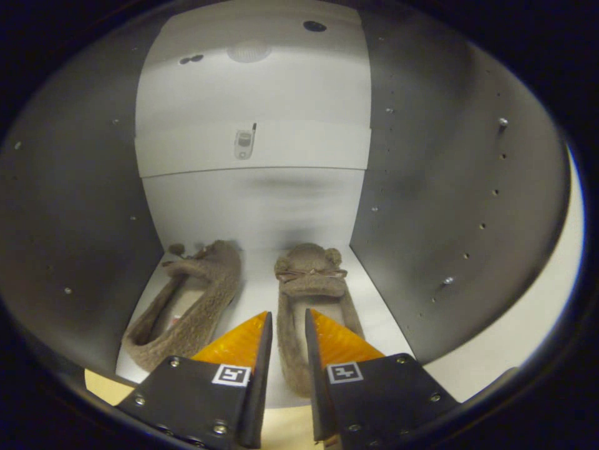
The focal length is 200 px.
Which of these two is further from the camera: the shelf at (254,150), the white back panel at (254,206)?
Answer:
Looking at the shelf at (254,150) and the white back panel at (254,206), the one further back is the white back panel.
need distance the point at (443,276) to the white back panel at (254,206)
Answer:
The distance separating the point at (443,276) and the white back panel at (254,206) is roughly 0.258 m.
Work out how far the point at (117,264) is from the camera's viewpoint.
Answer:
The point at (117,264) has a depth from the camera of 0.170 m.
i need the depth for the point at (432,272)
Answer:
The distance from the camera to the point at (432,272) comes out to 0.158 m.
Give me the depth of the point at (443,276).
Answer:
The point at (443,276) lies at roughly 0.142 m from the camera.
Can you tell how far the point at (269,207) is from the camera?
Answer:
The z-distance from the camera to the point at (269,207) is 0.298 m.
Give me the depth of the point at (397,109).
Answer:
From the viewpoint of this photo, the point at (397,109) is 0.187 m away.
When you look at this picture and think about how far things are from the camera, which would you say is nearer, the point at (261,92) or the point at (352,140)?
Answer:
Of the point at (352,140) and the point at (261,92), the one nearer the lens is the point at (261,92).
